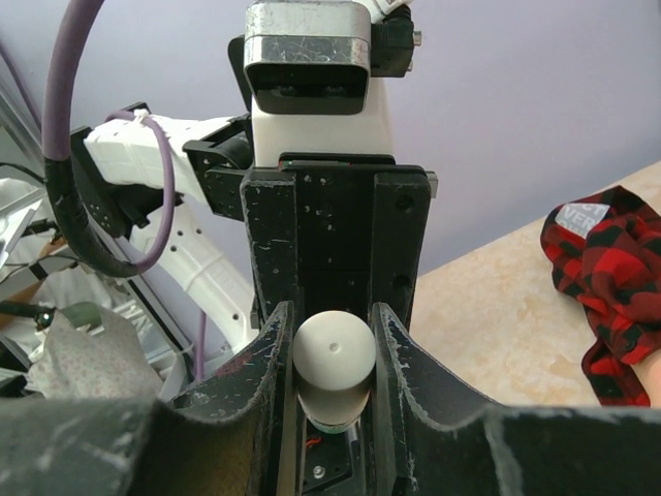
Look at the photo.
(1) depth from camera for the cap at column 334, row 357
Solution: 4.6 in
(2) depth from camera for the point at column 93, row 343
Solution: 29.2 in
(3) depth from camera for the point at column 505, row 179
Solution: 31.4 in
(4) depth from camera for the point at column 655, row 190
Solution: 26.3 in
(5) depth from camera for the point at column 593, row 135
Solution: 30.6 in
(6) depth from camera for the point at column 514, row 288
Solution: 24.9 in
